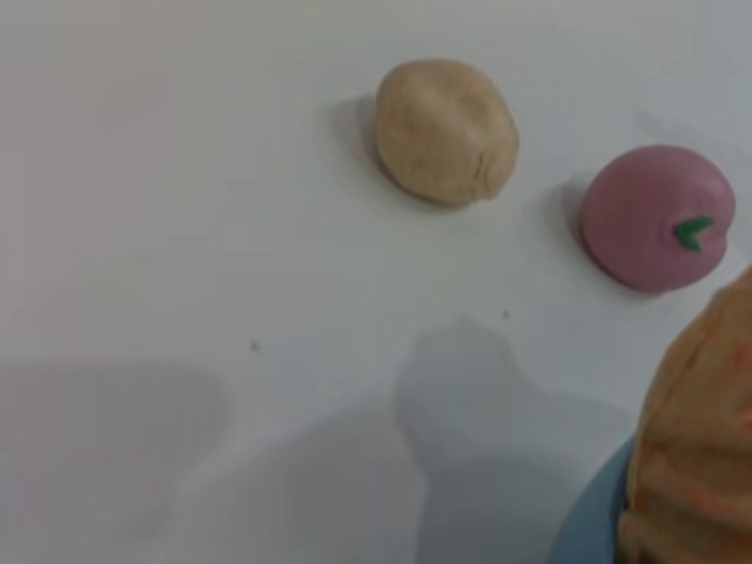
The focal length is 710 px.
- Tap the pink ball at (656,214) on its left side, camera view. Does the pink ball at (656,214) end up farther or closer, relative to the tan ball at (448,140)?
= farther
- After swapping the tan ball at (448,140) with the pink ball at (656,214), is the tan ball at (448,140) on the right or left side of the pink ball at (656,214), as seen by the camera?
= right
